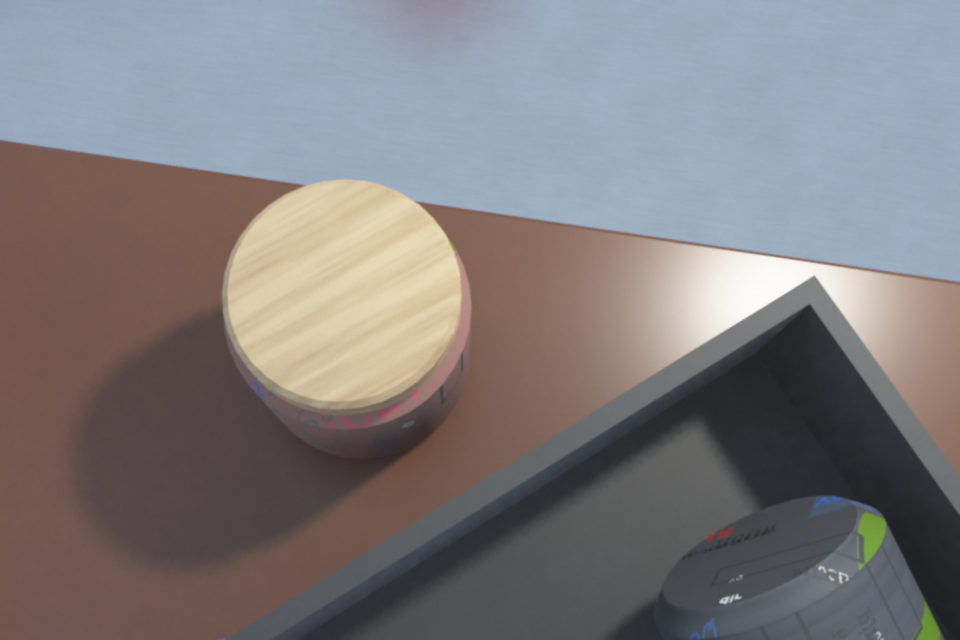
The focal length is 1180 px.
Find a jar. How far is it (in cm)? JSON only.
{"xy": [350, 317], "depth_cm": 35.9}
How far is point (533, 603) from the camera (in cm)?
42.8
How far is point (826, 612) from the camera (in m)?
0.324
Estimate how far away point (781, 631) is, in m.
0.325
